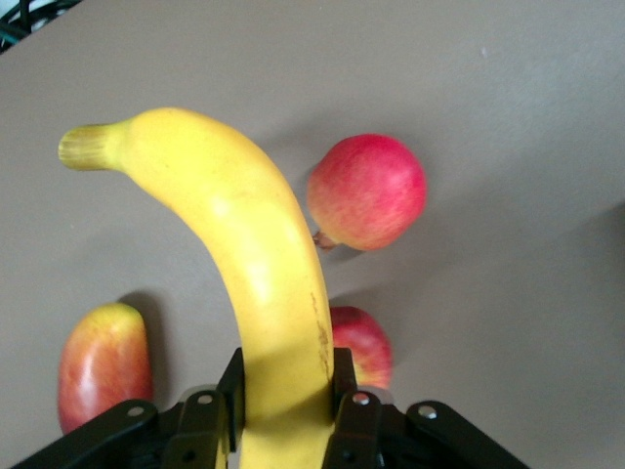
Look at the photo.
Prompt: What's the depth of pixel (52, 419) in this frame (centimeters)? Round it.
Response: Maybe 33 centimeters.

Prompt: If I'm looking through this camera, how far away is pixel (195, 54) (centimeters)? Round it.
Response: Depth: 29 centimeters.

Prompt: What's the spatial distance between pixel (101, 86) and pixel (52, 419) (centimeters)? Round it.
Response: roughly 29 centimeters

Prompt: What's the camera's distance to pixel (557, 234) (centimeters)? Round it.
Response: Close to 28 centimeters.

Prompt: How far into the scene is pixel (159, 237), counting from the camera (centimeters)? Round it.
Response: About 31 centimeters from the camera.

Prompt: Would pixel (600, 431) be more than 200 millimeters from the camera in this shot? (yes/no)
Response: yes

